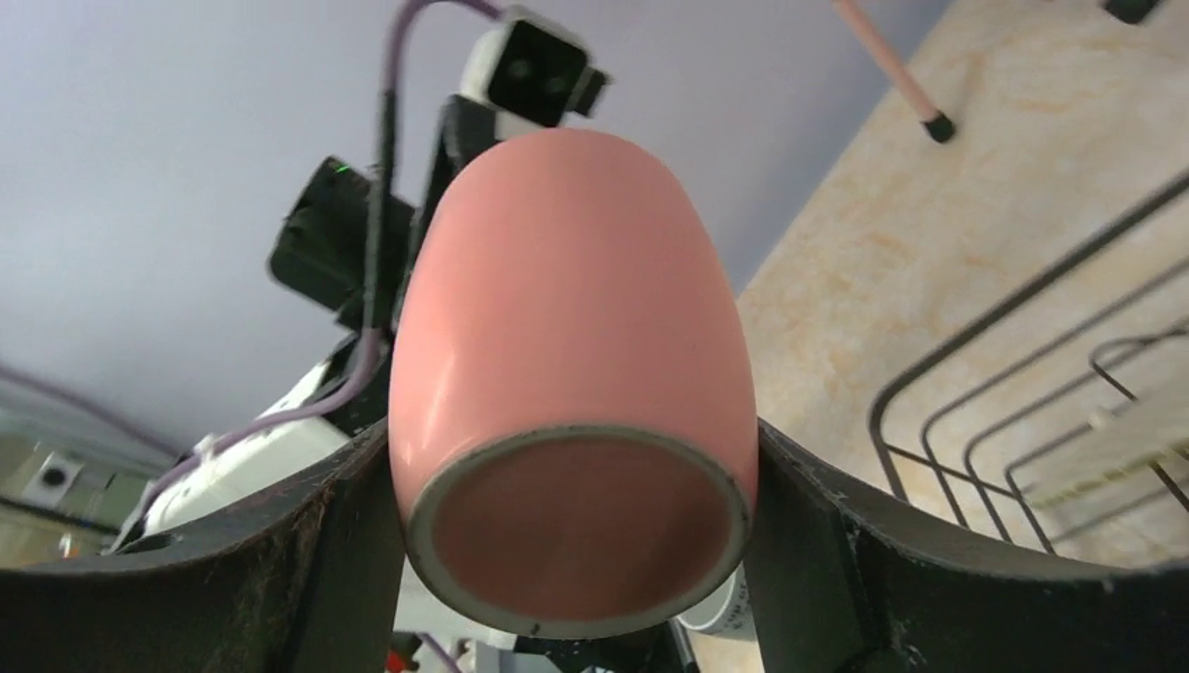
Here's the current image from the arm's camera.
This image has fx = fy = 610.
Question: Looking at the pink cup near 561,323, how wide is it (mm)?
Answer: That'd be about 65 mm.

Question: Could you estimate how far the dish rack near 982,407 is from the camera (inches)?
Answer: The dish rack near 982,407 sits about 15.7 in away.

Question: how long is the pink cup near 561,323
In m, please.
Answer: Looks like 0.106 m.

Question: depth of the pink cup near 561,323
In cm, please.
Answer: Looks like 9.7 cm.

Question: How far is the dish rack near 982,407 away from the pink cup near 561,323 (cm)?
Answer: Roughly 40.3 cm.

